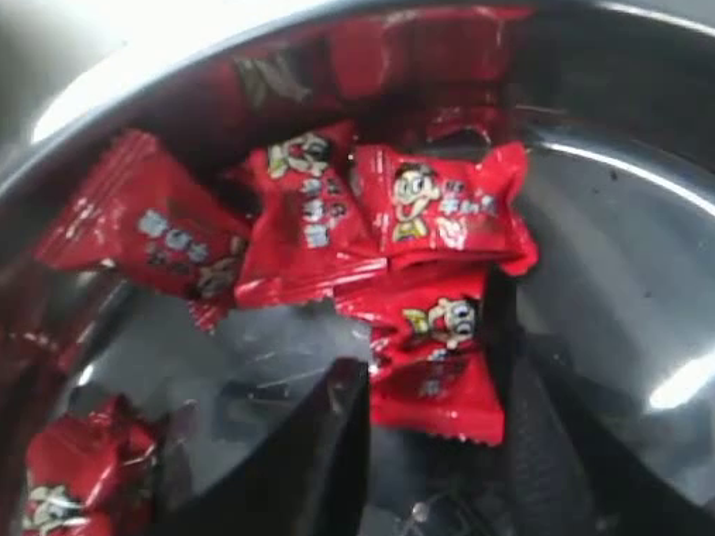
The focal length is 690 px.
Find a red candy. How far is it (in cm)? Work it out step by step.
Position in the image: (435, 209)
Opposite edges: (369, 211), (513, 208)
Size in the image = √((513 - 369)² + (211 - 208)²) = 144 px
True size ≈ 2.8 cm
Distance from the camera = focal length × true size / size in the image = 690 × 2.8 / 144 = 13.4 cm
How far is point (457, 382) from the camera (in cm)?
13.6
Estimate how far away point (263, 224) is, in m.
0.13
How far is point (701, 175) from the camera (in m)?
0.14
